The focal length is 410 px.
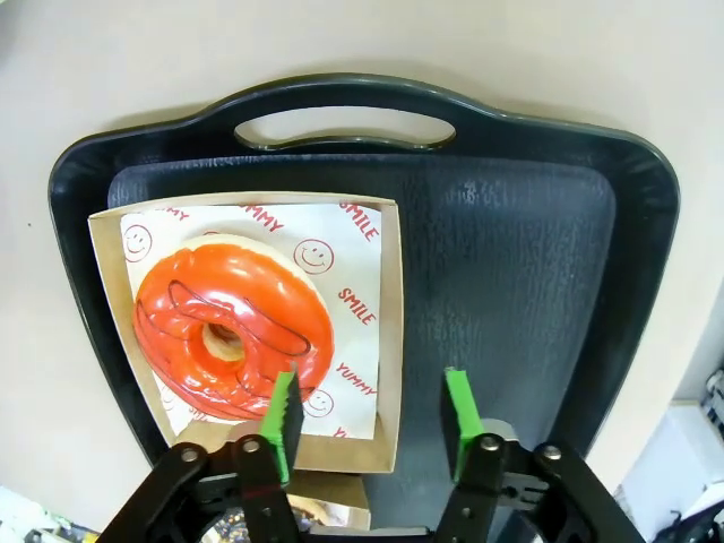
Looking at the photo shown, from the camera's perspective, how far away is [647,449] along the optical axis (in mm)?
1411

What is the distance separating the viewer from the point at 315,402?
0.642 feet

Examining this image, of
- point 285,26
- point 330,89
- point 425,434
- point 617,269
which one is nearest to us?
point 330,89

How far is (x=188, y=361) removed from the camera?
17.0cm

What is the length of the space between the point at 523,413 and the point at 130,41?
0.290m

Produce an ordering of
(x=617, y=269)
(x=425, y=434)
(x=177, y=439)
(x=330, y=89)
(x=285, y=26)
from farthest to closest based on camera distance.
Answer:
(x=425, y=434)
(x=177, y=439)
(x=617, y=269)
(x=285, y=26)
(x=330, y=89)

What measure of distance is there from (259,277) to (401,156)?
0.074 m

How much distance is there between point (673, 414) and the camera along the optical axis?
51.99 inches

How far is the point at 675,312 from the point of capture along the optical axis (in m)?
0.193

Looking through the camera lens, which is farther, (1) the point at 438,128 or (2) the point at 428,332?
(2) the point at 428,332

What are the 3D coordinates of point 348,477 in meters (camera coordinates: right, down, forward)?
(-0.010, 0.128, 0.247)

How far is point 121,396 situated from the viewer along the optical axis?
212mm

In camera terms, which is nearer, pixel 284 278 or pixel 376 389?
pixel 284 278

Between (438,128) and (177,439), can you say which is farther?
(177,439)

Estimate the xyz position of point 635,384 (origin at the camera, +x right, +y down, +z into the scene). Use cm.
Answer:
(17.6, 6.7, 22.0)

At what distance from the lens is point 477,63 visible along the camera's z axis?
14.6cm

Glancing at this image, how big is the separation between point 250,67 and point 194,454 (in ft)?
0.481

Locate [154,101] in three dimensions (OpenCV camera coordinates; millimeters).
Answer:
(-96, -82, 159)

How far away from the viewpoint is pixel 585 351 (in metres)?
0.200

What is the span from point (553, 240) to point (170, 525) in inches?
7.11

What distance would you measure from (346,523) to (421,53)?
27.4cm

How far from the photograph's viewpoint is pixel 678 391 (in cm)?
134.1

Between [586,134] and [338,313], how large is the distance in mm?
123
